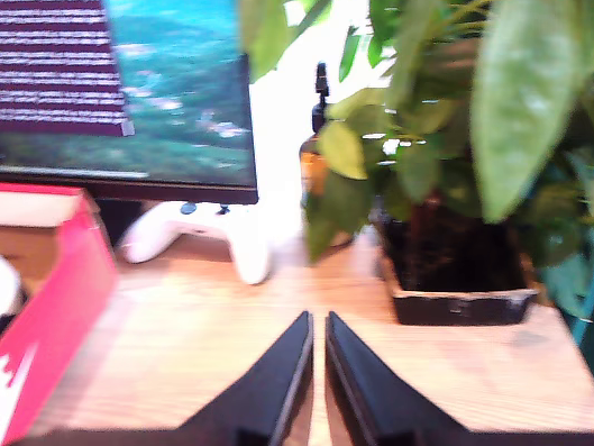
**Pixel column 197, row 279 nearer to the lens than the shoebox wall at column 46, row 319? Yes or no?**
no

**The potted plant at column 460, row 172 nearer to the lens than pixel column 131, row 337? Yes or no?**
yes

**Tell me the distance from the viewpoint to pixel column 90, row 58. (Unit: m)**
0.387 metres

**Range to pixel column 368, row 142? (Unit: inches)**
15.2 inches

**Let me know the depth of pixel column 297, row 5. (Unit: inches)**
16.2 inches

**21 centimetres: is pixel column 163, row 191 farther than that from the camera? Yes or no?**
yes

